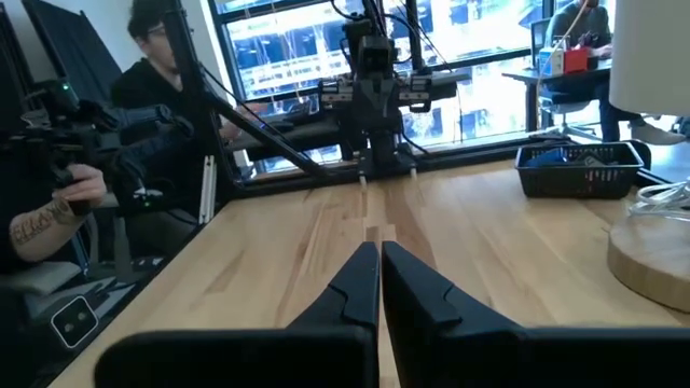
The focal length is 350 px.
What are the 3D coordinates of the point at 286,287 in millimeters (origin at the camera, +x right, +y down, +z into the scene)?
(-81, 114, 435)

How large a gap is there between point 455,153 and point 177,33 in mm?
610

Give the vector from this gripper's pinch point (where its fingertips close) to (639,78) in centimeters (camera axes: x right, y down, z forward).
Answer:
(21.5, -11.0, 16.0)

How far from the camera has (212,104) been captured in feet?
2.34

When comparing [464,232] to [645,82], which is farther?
[464,232]

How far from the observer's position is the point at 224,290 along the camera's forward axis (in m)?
0.45

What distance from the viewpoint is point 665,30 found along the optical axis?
0.24 meters

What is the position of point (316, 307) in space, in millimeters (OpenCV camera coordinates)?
(-6, 21, 66)

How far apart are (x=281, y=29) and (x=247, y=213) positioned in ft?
9.27

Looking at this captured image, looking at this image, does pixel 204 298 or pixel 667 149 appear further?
pixel 667 149

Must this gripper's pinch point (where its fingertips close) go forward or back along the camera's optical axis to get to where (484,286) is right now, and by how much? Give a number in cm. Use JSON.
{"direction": "forward", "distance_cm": 26.0}

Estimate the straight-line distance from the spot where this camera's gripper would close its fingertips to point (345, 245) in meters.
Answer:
0.40

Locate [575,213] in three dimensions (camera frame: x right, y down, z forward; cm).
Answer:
(30.5, 2.5, 47.0)

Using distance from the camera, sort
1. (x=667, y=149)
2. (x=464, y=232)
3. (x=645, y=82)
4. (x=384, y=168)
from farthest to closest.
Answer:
(x=667, y=149) → (x=384, y=168) → (x=464, y=232) → (x=645, y=82)

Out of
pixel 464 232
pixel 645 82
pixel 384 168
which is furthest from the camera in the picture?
pixel 384 168

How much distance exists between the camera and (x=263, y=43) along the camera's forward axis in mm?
3117

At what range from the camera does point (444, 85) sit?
1.08 meters

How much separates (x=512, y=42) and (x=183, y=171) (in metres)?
3.02

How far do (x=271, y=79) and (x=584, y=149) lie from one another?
3.06 metres

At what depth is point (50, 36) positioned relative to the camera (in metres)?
1.63

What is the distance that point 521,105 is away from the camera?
301.1 cm

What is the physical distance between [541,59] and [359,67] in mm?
2386

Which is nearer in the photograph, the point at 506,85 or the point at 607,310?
the point at 607,310

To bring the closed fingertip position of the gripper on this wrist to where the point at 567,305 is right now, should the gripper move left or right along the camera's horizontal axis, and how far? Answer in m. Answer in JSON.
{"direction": "right", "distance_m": 0.191}

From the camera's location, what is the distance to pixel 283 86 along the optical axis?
3.23 metres

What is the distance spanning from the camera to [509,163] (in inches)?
27.48

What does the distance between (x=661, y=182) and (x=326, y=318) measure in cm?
58.5
